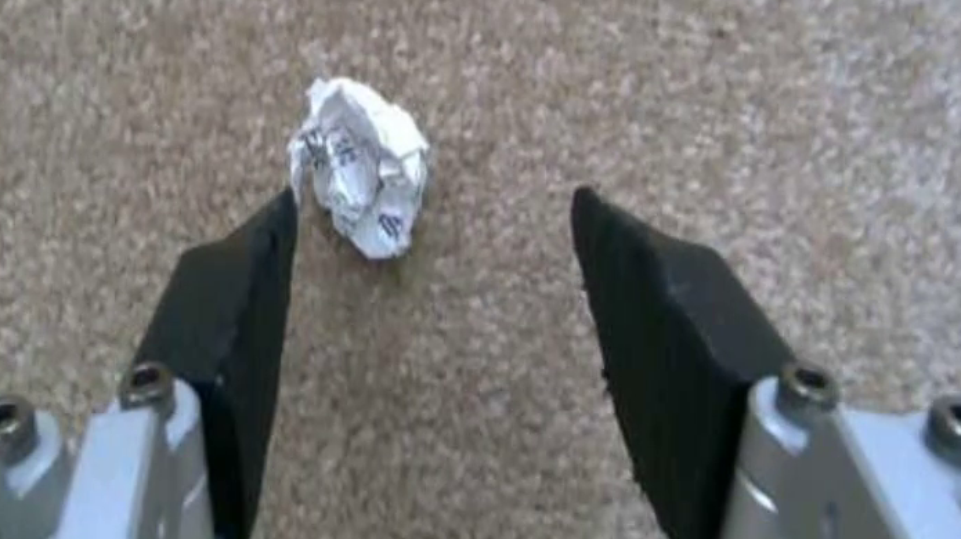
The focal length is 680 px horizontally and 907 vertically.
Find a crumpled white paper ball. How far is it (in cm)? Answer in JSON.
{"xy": [361, 163], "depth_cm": 14.8}
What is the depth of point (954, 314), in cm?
15.5
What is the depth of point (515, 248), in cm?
15.5
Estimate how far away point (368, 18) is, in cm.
16.6
